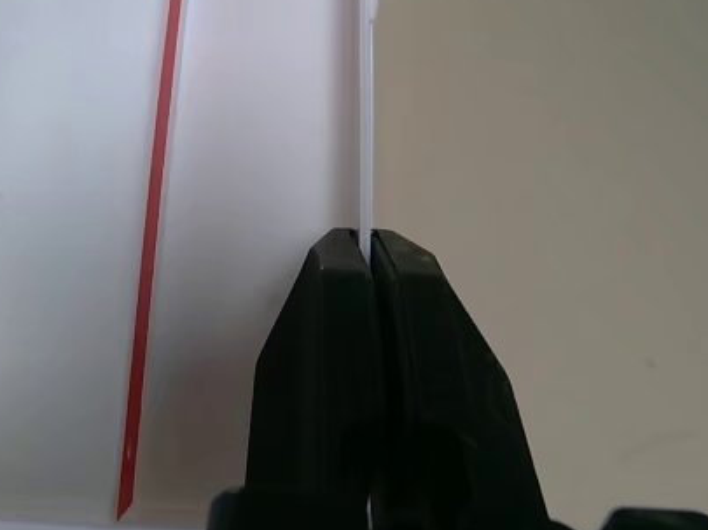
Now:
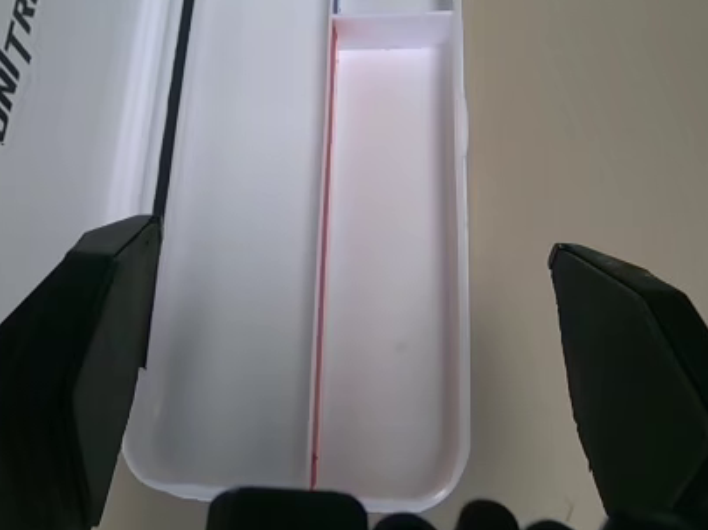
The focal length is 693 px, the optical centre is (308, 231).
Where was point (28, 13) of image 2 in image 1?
out of view
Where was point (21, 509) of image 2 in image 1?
on the gripper
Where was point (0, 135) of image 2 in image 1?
out of view
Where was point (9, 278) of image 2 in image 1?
out of view
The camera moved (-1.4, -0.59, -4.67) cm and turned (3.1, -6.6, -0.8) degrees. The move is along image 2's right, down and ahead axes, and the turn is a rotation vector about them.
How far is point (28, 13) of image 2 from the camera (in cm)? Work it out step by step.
Same point in image 1: out of view, so can't triangulate
Depth by eye: about 16.2 cm
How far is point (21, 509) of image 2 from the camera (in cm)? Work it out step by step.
Same point in image 1: it moves with the camera, so can't triangulate
Depth by eye: about 7.8 cm
